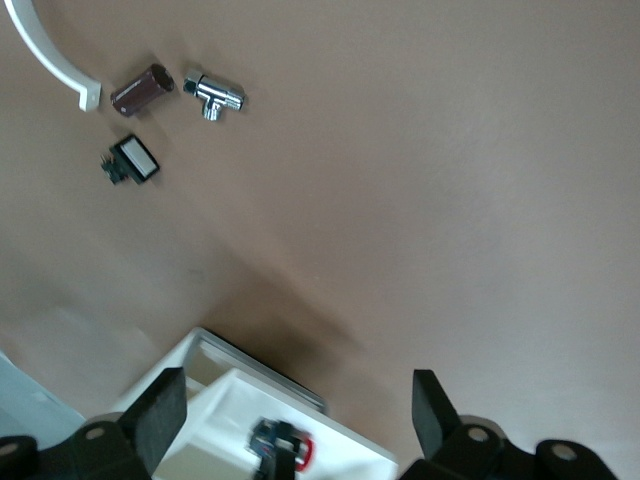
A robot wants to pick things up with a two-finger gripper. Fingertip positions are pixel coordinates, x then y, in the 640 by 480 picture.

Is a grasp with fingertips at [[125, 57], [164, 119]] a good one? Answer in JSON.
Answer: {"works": true}

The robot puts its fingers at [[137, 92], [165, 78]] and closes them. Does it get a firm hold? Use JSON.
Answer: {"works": false, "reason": "too_narrow"}

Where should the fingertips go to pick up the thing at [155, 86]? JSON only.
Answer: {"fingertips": [[129, 68], [160, 110]]}

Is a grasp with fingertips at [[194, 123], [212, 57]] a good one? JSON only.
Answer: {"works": true}

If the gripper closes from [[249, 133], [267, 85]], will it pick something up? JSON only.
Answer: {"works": false, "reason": "misses"}

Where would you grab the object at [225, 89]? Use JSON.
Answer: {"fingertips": [[207, 124], [223, 70]]}

